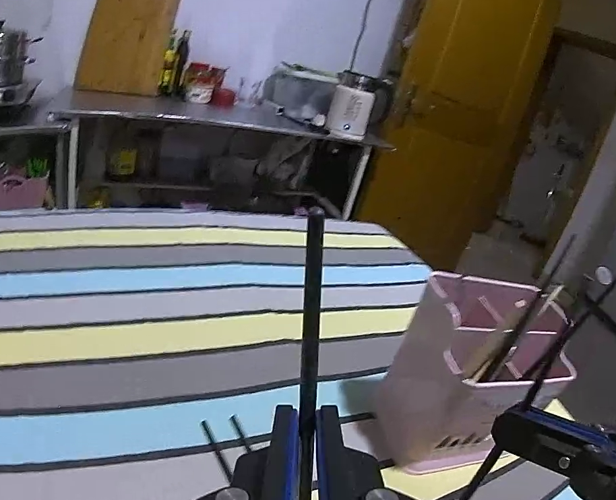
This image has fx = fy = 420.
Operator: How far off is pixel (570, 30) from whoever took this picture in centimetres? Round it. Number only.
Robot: 252
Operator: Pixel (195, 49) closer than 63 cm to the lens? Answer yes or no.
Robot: No.
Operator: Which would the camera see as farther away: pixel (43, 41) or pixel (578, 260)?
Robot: pixel (578, 260)
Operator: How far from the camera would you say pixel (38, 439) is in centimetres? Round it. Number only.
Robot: 24
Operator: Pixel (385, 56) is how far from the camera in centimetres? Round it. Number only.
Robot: 182
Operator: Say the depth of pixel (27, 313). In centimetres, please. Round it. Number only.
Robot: 35
